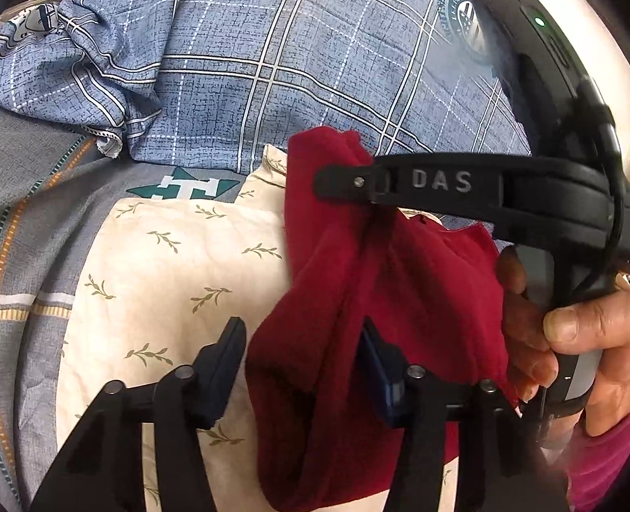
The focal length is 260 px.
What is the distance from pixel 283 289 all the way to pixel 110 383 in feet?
0.369

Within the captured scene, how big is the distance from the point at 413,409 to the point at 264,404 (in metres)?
0.062

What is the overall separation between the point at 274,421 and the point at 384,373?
2.10 inches

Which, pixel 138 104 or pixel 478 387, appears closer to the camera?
pixel 478 387

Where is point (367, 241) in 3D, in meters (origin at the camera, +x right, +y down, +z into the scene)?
(0.022, -0.006, 0.107)

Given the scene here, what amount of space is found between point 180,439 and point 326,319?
0.216ft

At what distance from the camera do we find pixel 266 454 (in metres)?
0.086

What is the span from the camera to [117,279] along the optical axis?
0.116 meters

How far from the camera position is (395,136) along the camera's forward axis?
250mm

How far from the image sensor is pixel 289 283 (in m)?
0.161

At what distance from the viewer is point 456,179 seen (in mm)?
69

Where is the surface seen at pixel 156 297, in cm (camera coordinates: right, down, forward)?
(-8.6, 2.3, 11.9)

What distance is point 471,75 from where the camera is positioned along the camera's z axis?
22.6 cm

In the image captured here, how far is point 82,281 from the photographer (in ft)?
0.343

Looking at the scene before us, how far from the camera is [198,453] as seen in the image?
4.5 centimetres

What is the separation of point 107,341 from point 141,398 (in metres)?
0.058

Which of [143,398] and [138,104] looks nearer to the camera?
[143,398]

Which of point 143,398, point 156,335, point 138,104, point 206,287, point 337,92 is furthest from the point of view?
point 337,92

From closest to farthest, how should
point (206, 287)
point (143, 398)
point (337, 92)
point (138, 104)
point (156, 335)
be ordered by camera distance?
point (143, 398) → point (156, 335) → point (206, 287) → point (138, 104) → point (337, 92)

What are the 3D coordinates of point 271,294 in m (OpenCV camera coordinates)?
(-0.026, 0.023, 0.150)

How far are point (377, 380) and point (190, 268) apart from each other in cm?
11.7

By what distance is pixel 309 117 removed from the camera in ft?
0.708

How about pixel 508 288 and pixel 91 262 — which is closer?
pixel 508 288
